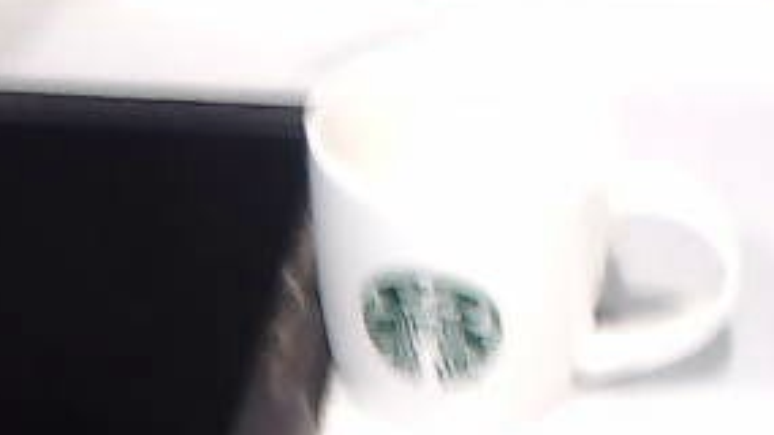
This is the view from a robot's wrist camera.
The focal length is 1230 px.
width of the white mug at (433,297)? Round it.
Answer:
~11 cm
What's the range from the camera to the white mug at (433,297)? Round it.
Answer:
~33 cm
